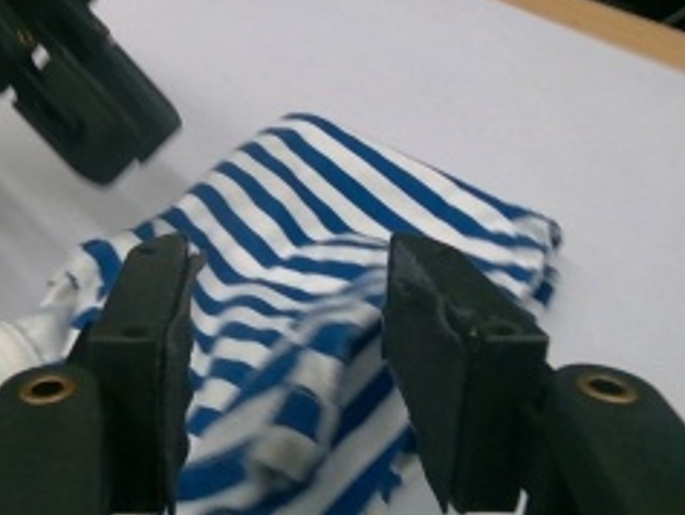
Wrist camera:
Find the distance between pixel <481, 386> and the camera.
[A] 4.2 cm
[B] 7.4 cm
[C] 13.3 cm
[B]

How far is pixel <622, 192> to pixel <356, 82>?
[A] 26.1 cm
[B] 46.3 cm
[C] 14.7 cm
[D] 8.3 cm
[C]

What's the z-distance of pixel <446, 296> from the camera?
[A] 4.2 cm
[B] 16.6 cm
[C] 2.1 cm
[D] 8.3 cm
[D]

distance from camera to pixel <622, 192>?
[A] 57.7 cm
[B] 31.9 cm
[B]

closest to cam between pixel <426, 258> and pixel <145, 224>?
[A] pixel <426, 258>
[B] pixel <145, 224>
[A]

